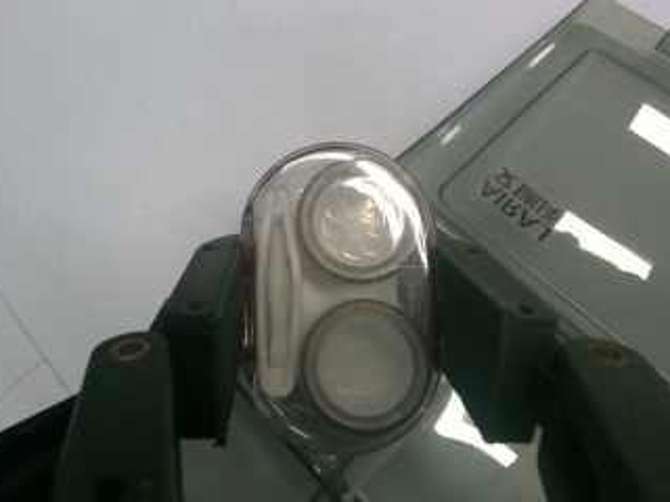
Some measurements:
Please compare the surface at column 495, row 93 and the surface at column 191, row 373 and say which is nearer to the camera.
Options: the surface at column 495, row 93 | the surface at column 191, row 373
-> the surface at column 191, row 373
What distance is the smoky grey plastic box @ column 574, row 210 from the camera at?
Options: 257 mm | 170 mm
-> 170 mm
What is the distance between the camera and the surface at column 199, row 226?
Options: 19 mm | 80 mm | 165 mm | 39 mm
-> 165 mm
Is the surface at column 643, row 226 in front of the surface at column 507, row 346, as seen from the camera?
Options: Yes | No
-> No
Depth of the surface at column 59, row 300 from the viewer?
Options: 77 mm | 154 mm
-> 154 mm
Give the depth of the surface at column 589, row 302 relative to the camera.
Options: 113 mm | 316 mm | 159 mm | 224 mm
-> 159 mm
